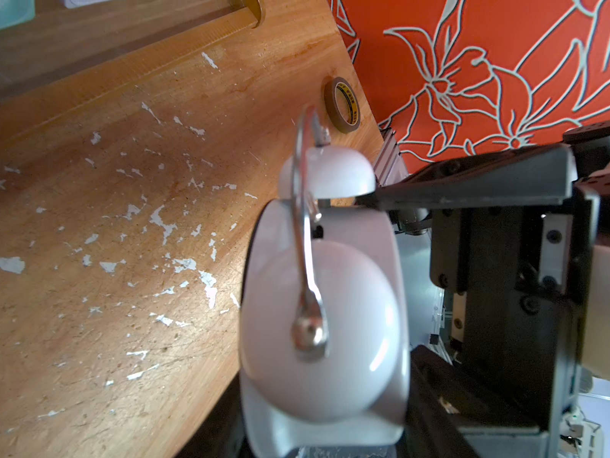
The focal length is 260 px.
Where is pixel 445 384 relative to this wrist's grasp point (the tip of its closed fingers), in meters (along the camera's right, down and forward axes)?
(0.060, 0.022, 0.024)

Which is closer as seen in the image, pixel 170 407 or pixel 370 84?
pixel 170 407

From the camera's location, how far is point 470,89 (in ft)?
1.864

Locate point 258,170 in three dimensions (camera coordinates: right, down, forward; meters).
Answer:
(-0.060, -0.073, 0.343)

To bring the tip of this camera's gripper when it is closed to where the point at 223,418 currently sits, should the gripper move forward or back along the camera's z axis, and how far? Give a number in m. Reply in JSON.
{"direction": "back", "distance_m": 0.024}

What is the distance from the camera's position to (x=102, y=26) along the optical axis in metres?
0.228

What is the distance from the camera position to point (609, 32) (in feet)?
1.343

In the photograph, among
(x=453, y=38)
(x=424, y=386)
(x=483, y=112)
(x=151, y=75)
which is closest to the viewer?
(x=424, y=386)

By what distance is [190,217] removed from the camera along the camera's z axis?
272 millimetres

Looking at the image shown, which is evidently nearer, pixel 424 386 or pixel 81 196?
pixel 424 386

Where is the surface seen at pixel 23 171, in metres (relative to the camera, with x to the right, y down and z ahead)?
(-0.193, -0.037, 0.193)

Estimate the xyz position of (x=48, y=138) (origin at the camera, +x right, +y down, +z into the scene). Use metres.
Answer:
(-0.187, -0.062, 0.204)

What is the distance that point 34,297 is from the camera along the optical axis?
191 mm

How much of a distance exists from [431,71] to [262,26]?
16.90 inches

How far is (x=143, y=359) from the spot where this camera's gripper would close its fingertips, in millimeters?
204

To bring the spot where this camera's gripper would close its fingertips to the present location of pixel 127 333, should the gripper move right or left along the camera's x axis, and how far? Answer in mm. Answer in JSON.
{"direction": "left", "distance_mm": 152}

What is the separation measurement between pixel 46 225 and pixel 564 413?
1.049 feet

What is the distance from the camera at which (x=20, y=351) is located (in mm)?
184

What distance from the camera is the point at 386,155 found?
0.660 m

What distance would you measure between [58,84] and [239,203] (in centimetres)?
17.0

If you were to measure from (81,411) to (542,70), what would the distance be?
832 millimetres

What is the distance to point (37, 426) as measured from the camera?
18.6cm

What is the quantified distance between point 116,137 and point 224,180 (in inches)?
4.02

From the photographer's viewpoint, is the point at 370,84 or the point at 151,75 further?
the point at 370,84

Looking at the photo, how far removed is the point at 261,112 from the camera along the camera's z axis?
1.175ft

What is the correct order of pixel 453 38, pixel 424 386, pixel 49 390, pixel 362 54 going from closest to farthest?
pixel 424 386 → pixel 49 390 → pixel 453 38 → pixel 362 54

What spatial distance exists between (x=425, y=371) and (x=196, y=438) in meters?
0.108
